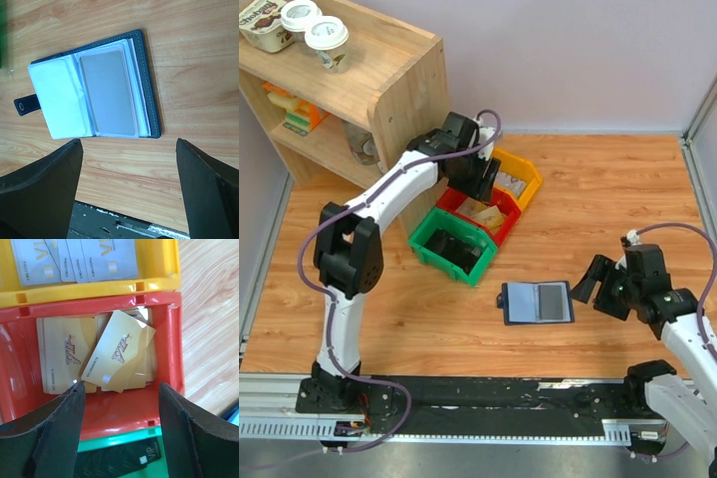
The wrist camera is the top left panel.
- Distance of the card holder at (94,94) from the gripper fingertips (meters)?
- Around 0.095 m, I'd say.
